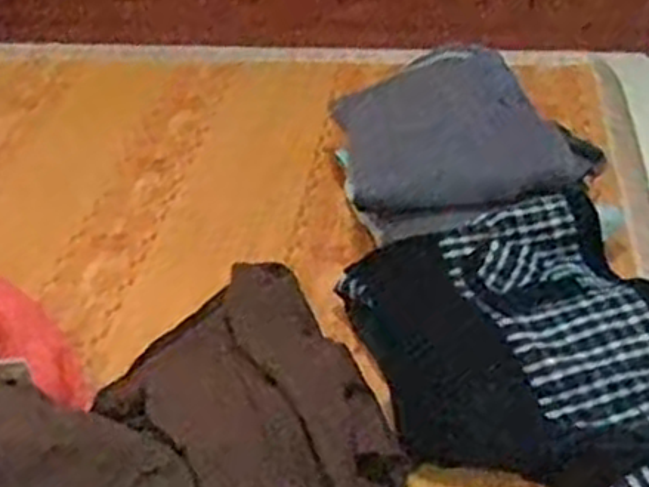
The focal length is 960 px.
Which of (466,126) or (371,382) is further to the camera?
(466,126)

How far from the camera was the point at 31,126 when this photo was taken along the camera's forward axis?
1555 mm

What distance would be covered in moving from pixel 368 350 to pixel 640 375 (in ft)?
0.923

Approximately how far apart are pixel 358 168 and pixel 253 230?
164 millimetres

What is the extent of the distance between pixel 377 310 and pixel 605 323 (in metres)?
0.234

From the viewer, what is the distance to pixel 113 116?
5.079ft

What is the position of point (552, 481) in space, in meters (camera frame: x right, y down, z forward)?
(0.216, 0.225, 0.930)

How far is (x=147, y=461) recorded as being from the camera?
30.84 inches

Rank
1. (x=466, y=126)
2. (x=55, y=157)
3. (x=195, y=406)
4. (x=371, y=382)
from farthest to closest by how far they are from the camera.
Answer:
1. (x=55, y=157)
2. (x=466, y=126)
3. (x=371, y=382)
4. (x=195, y=406)

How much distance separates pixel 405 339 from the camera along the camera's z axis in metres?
1.020

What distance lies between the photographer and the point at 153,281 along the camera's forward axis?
1183 mm

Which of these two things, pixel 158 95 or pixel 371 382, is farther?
pixel 158 95

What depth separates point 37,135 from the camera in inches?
60.16

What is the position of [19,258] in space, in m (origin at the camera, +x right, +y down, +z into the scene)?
(-0.393, 0.018, 1.247)

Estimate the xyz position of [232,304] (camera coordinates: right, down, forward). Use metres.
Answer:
(-0.105, 0.068, 1.111)

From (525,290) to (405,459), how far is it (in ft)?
0.766

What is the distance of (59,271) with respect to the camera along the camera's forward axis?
1.221 metres

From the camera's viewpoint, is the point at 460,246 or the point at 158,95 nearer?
the point at 460,246

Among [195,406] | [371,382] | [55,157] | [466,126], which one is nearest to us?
[195,406]

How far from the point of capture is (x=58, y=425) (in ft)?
2.575

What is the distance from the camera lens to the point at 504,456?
0.955 metres

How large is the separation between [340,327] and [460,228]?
176mm

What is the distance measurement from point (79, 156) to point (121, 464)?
2.549ft
